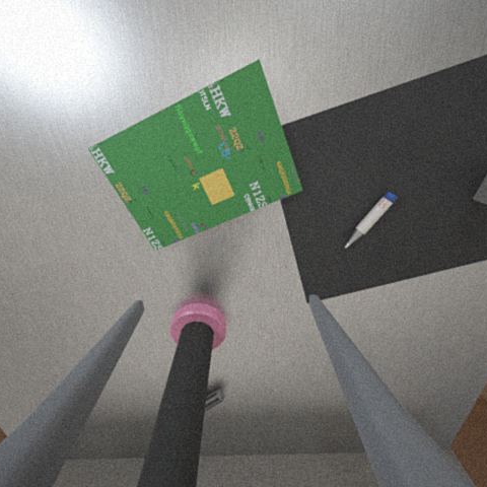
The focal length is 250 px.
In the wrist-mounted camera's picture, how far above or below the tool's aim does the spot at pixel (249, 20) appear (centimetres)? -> 17.8 cm up.
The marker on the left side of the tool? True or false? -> False.
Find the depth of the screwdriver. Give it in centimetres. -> About 48.3 cm.
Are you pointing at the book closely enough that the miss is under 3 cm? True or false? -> False.
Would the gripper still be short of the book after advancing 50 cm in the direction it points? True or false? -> False.
